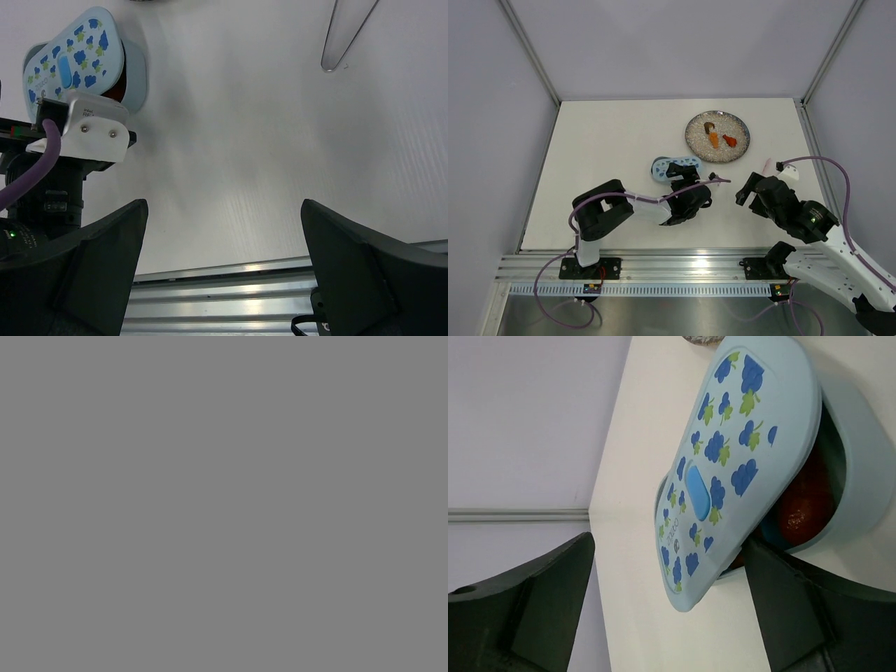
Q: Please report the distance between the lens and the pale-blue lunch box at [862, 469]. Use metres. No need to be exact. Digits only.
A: 0.11
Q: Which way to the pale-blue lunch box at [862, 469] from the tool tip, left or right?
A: right
